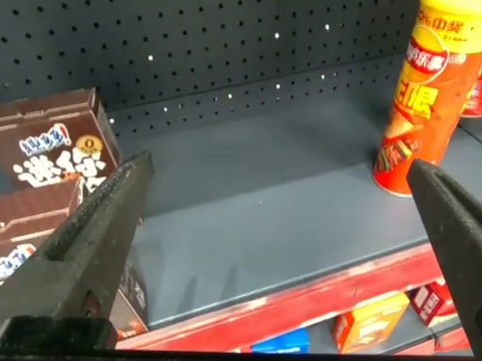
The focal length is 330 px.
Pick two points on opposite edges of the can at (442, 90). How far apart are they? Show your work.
Actual span ≈ 6.3 cm
Edges: (402, 71), (466, 102)
Span in the image = √((466 - 402)² + (102 - 71)²) = 71 px
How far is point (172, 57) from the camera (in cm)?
43.7
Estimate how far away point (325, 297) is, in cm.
32.1
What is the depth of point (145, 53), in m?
0.43
